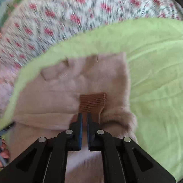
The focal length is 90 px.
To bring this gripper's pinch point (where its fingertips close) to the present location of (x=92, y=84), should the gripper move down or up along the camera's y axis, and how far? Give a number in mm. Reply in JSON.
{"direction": "up", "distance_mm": 55}

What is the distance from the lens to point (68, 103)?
185 mm

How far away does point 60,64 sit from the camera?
28.3 cm

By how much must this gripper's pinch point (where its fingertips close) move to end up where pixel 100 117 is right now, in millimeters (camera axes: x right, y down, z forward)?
(25, 1, 6)

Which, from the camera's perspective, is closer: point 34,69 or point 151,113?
point 151,113

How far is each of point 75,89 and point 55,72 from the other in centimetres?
12.1

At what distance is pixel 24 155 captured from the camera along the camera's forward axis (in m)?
0.04

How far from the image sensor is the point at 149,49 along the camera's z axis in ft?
0.62

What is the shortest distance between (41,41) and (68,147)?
1.601 ft

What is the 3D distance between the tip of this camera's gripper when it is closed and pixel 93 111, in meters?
0.02

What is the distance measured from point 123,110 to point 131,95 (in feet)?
0.17

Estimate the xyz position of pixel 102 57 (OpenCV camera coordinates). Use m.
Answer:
(0.029, -0.088, 0.216)

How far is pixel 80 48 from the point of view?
0.973 feet

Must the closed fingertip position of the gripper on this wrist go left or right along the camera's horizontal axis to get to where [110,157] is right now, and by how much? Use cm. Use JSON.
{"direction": "right", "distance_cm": 2.6}

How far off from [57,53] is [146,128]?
394 mm

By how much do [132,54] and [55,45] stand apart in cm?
35.1

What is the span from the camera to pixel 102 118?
0.13m

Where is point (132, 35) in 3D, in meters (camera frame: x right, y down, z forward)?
(0.142, -0.187, 0.226)

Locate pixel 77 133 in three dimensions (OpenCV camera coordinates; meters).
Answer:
(-0.014, 0.042, 0.079)

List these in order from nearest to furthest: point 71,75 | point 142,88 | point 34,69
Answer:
point 142,88 → point 71,75 → point 34,69

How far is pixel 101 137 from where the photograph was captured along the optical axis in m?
0.07

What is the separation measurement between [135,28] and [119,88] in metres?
0.29

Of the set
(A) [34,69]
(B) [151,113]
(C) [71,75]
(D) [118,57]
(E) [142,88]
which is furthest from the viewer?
(A) [34,69]

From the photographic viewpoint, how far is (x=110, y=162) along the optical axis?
1.75 inches

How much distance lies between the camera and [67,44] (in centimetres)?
33.1

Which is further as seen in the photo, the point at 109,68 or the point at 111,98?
the point at 109,68
